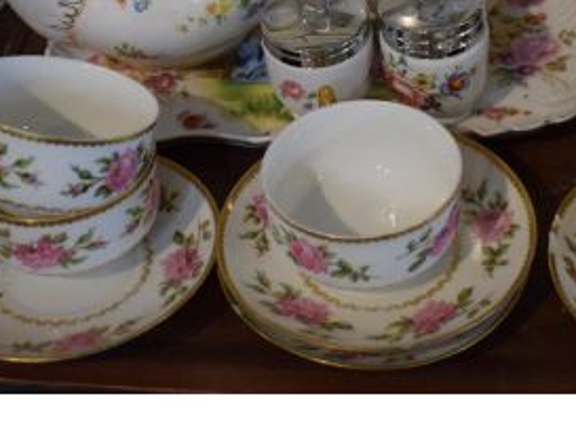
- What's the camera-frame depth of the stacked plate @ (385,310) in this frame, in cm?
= 87.3
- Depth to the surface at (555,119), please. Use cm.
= 97.8
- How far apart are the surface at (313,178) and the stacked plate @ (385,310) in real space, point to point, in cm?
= 9.0
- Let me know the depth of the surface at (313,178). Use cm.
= 92.2
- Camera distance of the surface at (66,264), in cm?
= 88.1
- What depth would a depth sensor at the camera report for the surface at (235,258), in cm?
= 89.3
